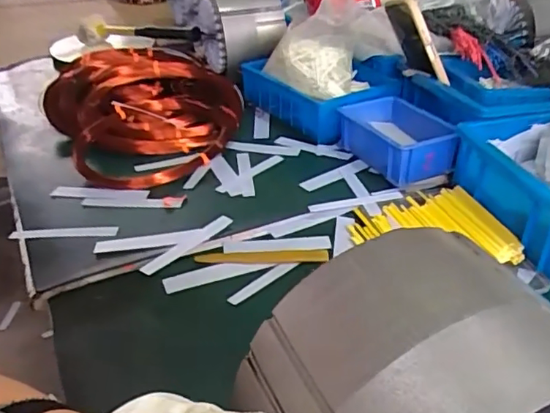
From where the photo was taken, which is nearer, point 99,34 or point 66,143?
point 66,143

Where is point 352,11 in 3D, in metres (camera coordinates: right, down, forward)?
(0.108, -0.273, 0.761)

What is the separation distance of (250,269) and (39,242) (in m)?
0.220

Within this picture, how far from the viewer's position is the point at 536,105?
2.085ft

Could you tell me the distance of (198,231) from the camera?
22.19 inches

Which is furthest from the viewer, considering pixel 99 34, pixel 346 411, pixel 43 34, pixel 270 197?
pixel 43 34

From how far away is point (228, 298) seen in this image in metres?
0.497

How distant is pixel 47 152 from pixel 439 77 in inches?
21.10

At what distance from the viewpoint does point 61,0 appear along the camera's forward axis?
4.661 ft

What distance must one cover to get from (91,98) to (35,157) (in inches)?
4.39

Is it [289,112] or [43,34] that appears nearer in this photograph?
[289,112]

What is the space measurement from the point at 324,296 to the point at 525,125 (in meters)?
0.496

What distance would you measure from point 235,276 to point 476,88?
389 millimetres

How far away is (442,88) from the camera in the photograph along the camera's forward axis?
686 mm

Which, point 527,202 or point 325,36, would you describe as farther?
point 325,36

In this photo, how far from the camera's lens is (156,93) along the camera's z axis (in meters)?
0.859

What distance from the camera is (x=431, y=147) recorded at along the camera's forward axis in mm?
624

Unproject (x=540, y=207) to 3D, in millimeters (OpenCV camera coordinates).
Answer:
(246, 1, 492)

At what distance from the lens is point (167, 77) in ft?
2.670

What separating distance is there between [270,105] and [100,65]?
0.847 ft

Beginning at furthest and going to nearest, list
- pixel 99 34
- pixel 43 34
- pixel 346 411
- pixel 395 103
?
pixel 43 34 → pixel 99 34 → pixel 395 103 → pixel 346 411

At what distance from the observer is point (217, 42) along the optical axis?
0.871m

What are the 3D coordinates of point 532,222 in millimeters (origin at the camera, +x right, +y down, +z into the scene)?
(249, 15, 514)
